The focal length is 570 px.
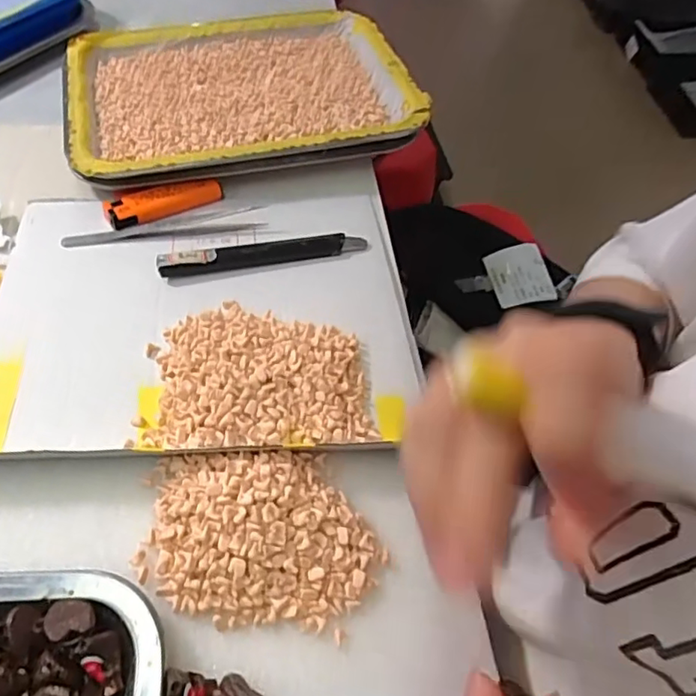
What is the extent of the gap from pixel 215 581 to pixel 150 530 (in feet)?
0.138

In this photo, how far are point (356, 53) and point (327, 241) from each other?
212mm

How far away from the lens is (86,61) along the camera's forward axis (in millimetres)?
437

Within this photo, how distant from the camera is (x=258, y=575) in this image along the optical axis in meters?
0.244

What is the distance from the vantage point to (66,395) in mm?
282

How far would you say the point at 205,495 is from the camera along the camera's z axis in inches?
9.92

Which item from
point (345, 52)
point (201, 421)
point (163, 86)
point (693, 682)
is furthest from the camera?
point (345, 52)

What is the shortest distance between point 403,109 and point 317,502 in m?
0.302

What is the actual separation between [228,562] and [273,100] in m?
0.344

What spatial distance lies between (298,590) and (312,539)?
2.2 cm

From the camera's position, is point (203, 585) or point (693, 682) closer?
point (693, 682)

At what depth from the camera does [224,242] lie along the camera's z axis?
1.218ft

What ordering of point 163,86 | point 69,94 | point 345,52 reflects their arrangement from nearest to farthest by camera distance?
point 69,94 → point 163,86 → point 345,52

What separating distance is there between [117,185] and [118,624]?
27.5 centimetres

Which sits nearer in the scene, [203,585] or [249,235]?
[203,585]

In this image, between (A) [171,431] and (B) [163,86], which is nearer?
(A) [171,431]

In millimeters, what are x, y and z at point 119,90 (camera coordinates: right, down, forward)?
(-184, -203, 426)

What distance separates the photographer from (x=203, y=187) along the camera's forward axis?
0.388 meters

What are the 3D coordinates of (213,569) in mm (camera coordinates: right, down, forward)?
(-60, 96, 240)

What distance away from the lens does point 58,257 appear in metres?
0.345

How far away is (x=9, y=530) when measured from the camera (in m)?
0.246

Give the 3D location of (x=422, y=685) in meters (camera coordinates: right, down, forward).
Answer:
(0.027, 0.140, 0.248)

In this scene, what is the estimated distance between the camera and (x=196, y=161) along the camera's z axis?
375 millimetres
